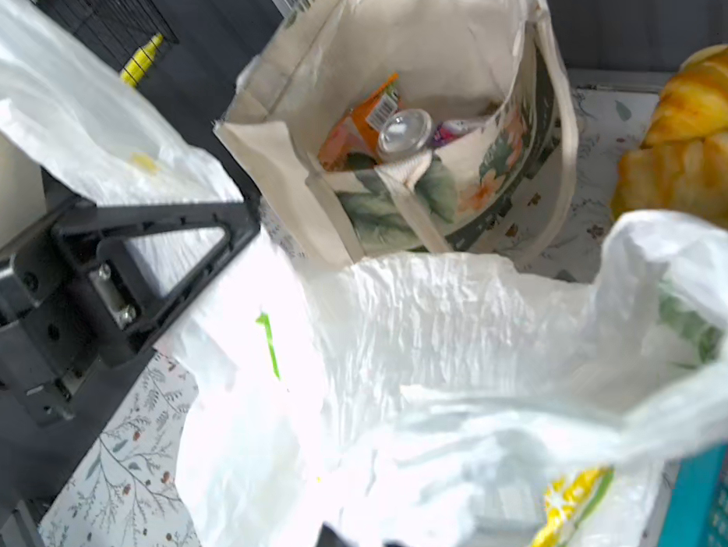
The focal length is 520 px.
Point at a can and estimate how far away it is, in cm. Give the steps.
Position in the image: (405, 134)
Edge pixels: (378, 142), (434, 123)
Size in pixels = sqrt((434 - 378)**2 + (142 - 123)**2) = 59 px
Real size ~ 5.3 cm
Depth = focal length * real size / size in pixels = 520 * 5.3 / 59 = 46.7 cm
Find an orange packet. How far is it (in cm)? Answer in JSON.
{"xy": [353, 134], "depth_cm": 52.4}
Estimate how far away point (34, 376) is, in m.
0.200
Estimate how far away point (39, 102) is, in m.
0.188
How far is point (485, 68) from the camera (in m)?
0.539
